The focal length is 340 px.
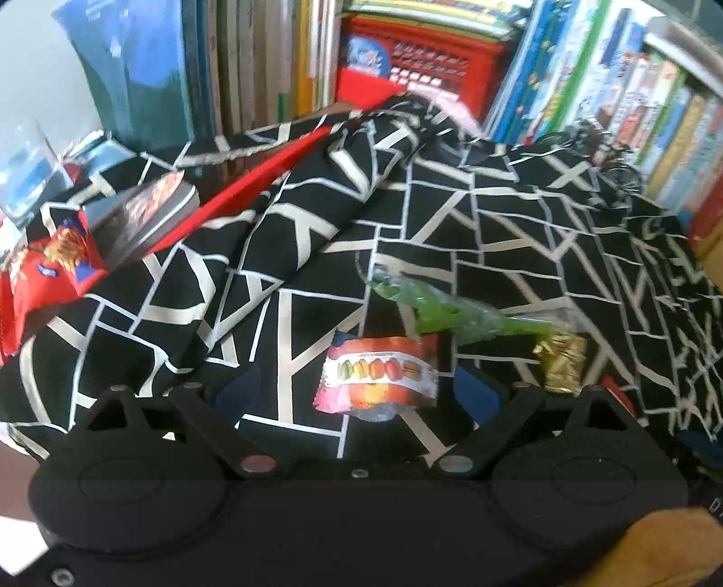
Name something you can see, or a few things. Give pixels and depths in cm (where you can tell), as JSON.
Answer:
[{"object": "pink macaron wrapper", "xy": [377, 382], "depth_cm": 18.1}, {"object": "gold foil wrapper", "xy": [561, 361], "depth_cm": 20.1}, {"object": "red snack bag", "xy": [40, 270]}, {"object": "green plastic wrapper", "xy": [443, 311], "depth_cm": 19.7}, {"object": "red crate", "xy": [420, 67], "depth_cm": 37.3}, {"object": "small book", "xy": [144, 216], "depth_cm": 21.9}]

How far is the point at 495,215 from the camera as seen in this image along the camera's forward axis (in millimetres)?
314

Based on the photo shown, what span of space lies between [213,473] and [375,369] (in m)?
0.138

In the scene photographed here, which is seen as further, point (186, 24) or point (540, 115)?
point (540, 115)

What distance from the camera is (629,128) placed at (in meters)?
0.297

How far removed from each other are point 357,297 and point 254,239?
0.087m

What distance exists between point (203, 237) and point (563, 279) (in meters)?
0.307

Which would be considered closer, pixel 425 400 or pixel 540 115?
pixel 425 400

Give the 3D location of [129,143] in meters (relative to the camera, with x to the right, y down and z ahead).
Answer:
(-0.251, -0.155, 0.282)

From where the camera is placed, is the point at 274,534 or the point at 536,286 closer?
the point at 274,534

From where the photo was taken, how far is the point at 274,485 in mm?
52

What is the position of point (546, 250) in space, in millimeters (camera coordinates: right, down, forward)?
(181, -33, 292)

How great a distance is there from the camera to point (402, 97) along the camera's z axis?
13.54 inches

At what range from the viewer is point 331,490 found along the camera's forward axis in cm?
5.2

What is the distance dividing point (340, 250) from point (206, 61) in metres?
0.206

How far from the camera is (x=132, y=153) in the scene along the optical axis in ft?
0.912

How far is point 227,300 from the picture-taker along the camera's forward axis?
0.219 metres

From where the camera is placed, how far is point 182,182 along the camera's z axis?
244mm
